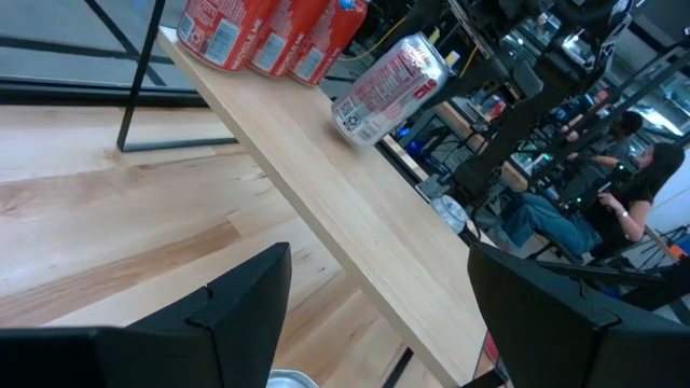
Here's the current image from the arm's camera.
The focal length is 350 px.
> Need depth of the spot at pixel x=30, y=281 from the camera.
10.5 in.
> Distance of the spot at pixel x=309, y=338 from the lens?
15.7 in.
> What's the range from the camera to the spot at pixel x=234, y=306?
2.6 in.
> how far between the spot at pixel x=354, y=177 and the spot at pixel x=309, y=338
7.6 in.
> The spot at pixel x=298, y=85 nearer to the lens than the spot at pixel x=112, y=212?
Nope.
> the spot at pixel x=217, y=345 vs the spot at pixel x=354, y=177, which is further away
The spot at pixel x=354, y=177.
